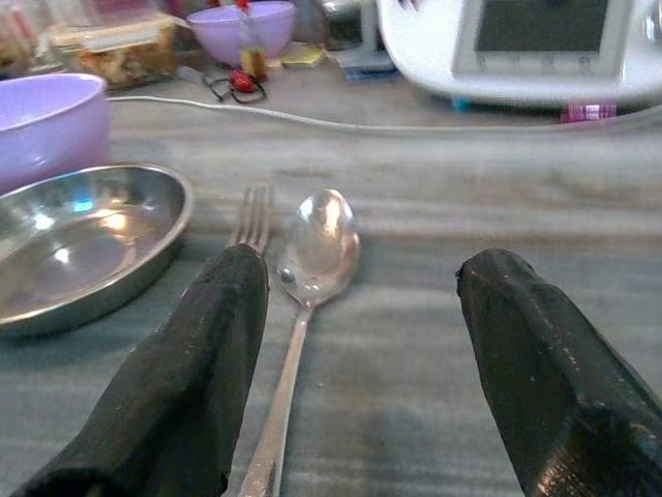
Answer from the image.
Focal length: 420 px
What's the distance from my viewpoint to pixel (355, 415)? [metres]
about 0.145 metres
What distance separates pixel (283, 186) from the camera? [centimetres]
about 27.9 centimetres
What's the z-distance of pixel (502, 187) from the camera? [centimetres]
about 25.5 centimetres
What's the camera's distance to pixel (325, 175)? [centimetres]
about 28.9 centimetres
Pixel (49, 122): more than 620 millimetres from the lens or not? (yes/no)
no
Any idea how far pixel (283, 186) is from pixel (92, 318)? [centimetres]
about 13.8 centimetres
